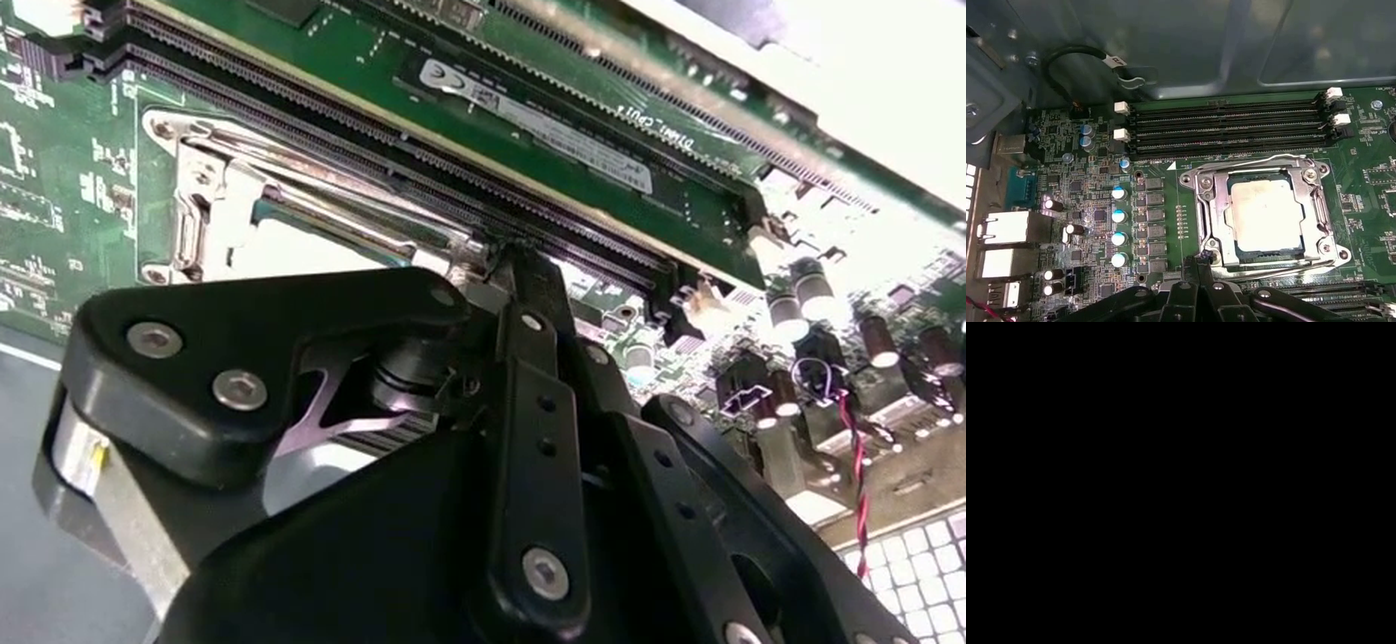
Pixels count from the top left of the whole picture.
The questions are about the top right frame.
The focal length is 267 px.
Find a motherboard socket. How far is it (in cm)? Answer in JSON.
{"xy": [1265, 214], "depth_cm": 16.8}
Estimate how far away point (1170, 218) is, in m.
0.175
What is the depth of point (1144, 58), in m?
0.165
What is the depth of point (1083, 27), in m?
0.138
